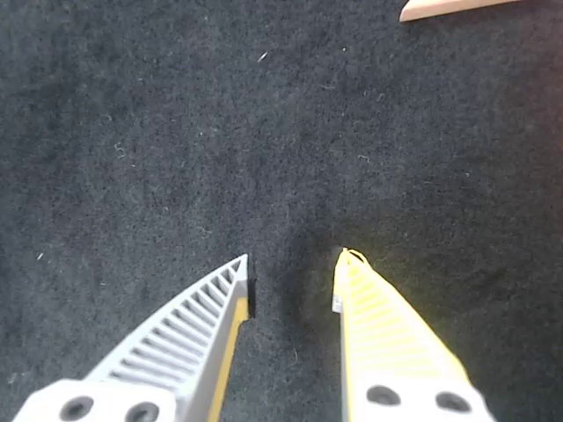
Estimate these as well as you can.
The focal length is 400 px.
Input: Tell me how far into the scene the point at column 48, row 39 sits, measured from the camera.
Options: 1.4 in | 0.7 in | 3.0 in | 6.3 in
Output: 6.3 in
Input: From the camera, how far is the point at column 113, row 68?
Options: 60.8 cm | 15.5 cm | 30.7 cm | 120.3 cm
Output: 15.5 cm
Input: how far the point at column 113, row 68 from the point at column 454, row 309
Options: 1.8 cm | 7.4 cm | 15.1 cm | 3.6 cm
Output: 15.1 cm
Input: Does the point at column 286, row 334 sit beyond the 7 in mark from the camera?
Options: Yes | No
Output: No
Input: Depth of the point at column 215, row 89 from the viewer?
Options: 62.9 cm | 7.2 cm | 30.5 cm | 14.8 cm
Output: 14.8 cm
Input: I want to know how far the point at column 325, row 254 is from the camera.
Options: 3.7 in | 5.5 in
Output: 5.5 in
